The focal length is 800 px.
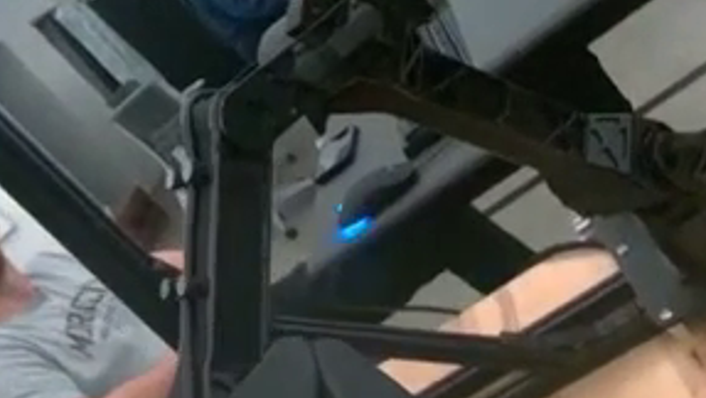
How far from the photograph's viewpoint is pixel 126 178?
4.86 m

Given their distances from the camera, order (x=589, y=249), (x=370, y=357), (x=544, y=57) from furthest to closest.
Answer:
1. (x=544, y=57)
2. (x=589, y=249)
3. (x=370, y=357)

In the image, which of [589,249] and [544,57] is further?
[544,57]

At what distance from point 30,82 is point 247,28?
1737 mm

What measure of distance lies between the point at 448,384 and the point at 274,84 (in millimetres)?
415

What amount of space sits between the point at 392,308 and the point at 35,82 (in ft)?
14.10

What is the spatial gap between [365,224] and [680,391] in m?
0.50

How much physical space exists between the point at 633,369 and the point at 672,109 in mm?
2173

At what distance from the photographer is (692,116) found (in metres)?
2.54

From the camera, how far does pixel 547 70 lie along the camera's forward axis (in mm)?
950

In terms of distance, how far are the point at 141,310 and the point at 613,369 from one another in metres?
0.38

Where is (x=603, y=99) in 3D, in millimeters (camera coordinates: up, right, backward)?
(114, 285, -982)

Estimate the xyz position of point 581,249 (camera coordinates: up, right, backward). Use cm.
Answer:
(-5.0, 21.6, -80.7)

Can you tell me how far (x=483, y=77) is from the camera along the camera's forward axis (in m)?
0.54

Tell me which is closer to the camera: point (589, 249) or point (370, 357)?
point (370, 357)

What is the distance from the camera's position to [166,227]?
491.8 centimetres

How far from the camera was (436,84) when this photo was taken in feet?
1.67

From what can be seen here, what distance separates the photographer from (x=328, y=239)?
1084 millimetres

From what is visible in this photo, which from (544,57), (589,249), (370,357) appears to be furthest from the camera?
(544,57)

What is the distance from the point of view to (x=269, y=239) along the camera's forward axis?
0.42 metres

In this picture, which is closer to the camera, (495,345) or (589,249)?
(495,345)

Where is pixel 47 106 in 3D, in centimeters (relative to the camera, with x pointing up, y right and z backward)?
(57.7, -189.9, -476.4)

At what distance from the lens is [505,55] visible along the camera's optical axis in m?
0.95
